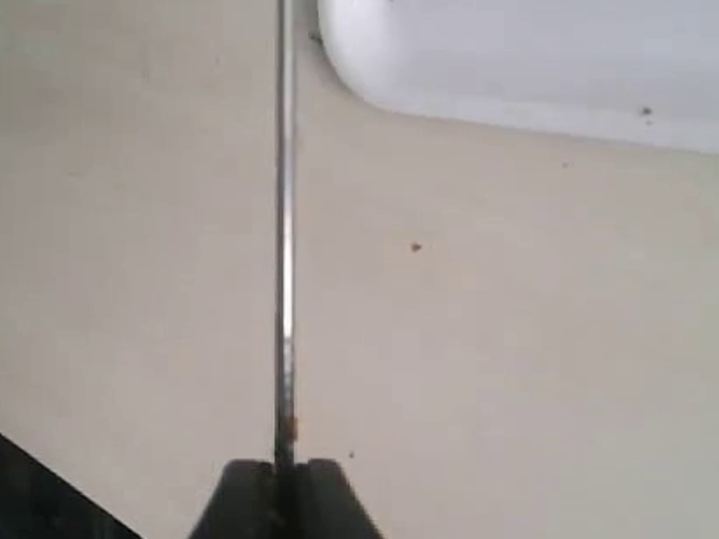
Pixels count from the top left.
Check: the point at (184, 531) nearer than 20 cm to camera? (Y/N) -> N.
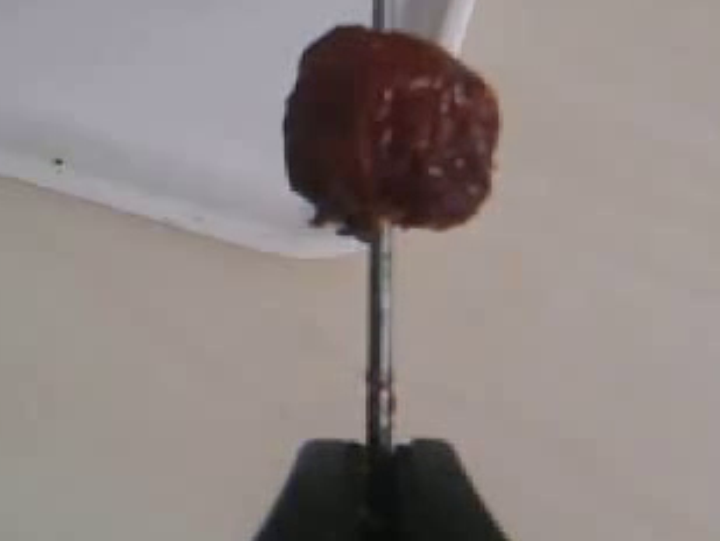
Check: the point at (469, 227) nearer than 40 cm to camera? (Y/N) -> Y.
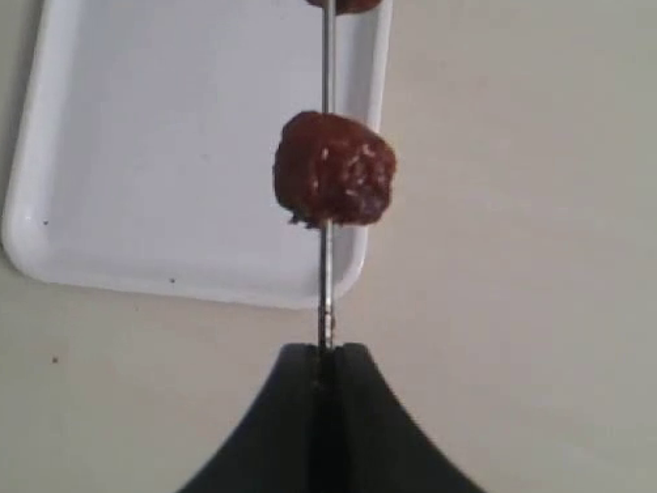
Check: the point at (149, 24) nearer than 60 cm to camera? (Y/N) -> Y.
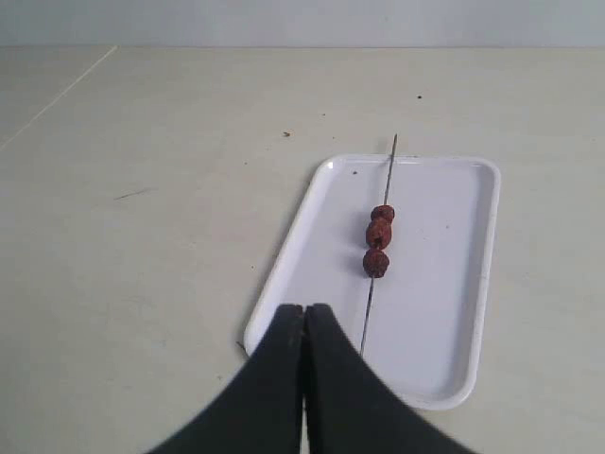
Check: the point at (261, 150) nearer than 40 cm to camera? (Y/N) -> N.
